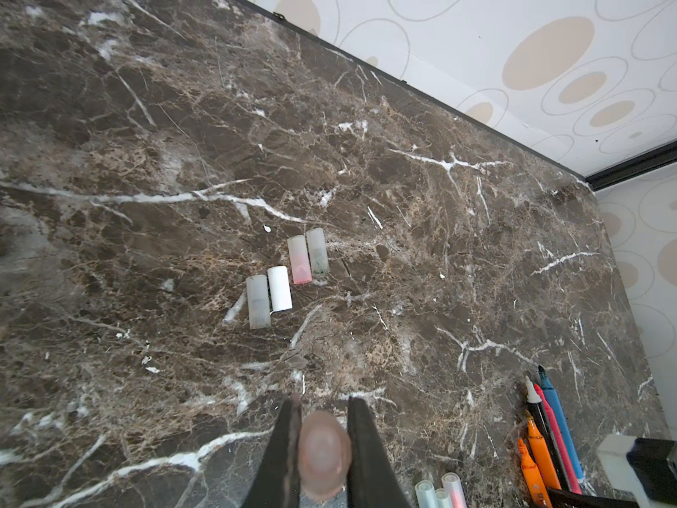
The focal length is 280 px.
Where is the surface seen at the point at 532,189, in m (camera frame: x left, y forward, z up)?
(-0.334, 0.512, 0.105)

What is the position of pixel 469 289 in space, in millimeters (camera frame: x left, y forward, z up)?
(-156, 351, -40)

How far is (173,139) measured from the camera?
211 mm

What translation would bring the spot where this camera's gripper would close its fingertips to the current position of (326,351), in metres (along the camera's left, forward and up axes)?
(0.005, 0.139, -0.025)

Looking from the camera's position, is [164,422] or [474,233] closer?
[164,422]

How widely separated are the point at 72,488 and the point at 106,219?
14.1 cm

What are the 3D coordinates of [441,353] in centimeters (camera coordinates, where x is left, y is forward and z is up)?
(-10.5, 30.1, -9.6)

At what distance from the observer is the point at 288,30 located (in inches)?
11.99

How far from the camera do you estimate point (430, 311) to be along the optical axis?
1.010ft

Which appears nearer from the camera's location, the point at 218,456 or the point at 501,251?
the point at 218,456

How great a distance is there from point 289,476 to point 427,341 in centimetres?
25.8

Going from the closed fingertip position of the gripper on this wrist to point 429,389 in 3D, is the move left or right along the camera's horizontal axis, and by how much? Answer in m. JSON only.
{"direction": "right", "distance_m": 0.093}

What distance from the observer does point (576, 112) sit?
20.63 inches

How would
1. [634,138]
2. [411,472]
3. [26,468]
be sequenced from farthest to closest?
[634,138]
[411,472]
[26,468]

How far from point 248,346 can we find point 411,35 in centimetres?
40.2

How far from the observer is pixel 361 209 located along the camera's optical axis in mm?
294

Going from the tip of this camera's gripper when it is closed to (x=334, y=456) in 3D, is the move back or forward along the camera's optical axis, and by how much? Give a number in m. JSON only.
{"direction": "back", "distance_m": 0.026}

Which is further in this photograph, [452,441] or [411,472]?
[452,441]

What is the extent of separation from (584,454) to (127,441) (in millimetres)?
513

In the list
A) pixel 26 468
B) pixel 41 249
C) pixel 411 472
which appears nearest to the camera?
pixel 26 468

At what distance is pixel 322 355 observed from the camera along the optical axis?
23.2 cm

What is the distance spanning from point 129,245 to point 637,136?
33.64 inches

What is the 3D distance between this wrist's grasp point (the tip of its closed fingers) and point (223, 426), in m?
0.125

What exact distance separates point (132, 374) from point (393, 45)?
437mm

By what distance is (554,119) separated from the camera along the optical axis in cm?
53.5

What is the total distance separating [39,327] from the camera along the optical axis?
0.484 feet

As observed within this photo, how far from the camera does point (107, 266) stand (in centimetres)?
17.0
